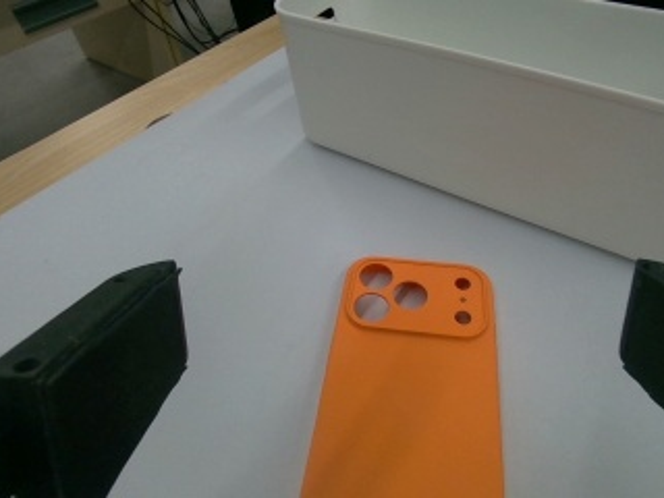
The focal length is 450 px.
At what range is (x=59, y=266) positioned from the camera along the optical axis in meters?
0.27

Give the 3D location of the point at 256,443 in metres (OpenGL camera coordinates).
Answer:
(-0.032, -0.082, -0.192)

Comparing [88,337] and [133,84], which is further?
[133,84]

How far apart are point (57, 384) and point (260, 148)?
0.29 metres

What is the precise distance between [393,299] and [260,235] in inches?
3.74

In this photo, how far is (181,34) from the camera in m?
1.50

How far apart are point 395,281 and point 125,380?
0.17m

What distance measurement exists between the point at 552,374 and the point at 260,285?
152 millimetres

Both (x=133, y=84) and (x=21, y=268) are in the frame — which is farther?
(x=133, y=84)

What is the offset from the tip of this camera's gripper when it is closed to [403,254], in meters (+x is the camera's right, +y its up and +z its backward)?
(0.025, 0.005, -0.141)

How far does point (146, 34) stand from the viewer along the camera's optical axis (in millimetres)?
1475

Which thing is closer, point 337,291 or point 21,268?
point 337,291

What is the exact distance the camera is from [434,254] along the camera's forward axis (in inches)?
9.91

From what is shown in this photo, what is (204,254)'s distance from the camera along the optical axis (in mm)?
265

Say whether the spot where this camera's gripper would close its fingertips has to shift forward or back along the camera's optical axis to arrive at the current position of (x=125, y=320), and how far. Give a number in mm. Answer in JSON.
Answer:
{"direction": "back", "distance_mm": 43}

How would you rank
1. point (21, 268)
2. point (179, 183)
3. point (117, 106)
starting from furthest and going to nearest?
point (117, 106) → point (179, 183) → point (21, 268)

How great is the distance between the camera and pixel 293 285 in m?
0.24

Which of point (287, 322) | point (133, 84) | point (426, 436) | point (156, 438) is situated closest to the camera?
point (426, 436)

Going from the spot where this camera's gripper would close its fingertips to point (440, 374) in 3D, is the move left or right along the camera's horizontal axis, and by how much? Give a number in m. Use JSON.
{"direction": "right", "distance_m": 0.032}

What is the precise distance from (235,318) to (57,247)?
0.13 meters

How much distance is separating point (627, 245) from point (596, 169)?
5.1 centimetres

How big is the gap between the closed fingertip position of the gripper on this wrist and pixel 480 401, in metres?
0.10

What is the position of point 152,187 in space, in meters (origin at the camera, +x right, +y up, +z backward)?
(-0.120, 0.041, -0.308)

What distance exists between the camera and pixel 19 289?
0.26 metres

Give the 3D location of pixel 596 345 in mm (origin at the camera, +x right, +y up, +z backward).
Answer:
(126, -46, -208)

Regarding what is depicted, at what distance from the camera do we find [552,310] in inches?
8.76

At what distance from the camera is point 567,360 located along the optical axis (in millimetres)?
204
